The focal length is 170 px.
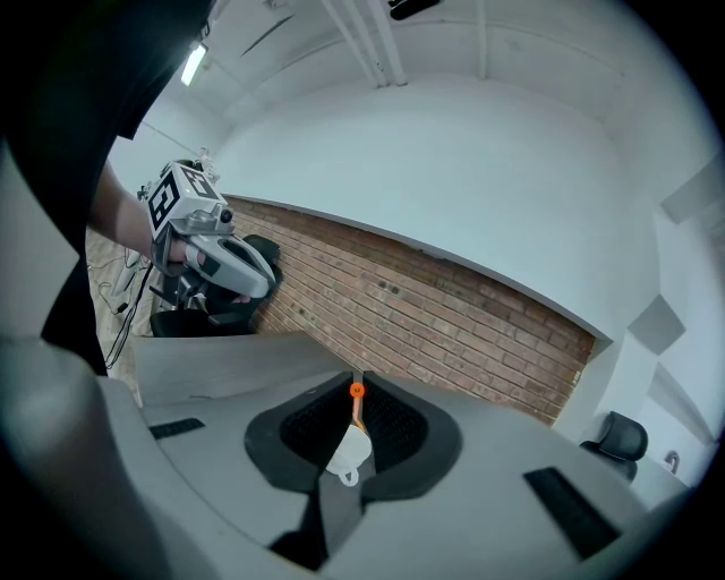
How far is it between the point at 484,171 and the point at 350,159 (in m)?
0.706

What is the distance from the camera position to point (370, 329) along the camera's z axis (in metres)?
0.835

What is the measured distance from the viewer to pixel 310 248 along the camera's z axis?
1.045m

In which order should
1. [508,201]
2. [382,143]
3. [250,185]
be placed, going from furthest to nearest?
[250,185], [382,143], [508,201]

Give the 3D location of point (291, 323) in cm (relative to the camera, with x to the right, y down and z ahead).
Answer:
(-44.4, 20.9, 102.3)

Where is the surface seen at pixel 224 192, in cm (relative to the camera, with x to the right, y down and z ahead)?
(-156.9, -112.3, 148.7)

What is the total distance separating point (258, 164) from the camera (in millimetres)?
1257

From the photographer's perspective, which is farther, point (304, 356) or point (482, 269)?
point (304, 356)

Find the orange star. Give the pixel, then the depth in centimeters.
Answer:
(357,391), 10.0 centimeters

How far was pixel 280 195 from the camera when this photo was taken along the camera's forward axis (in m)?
1.036

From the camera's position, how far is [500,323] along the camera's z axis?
624mm

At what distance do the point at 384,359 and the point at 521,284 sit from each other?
2.195 feet

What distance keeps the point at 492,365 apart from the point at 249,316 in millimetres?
1369

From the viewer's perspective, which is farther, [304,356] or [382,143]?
[382,143]

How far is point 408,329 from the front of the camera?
2.529 feet

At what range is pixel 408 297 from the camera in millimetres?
790

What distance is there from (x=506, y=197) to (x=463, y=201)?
197 millimetres

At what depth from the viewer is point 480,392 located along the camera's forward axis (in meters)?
0.607
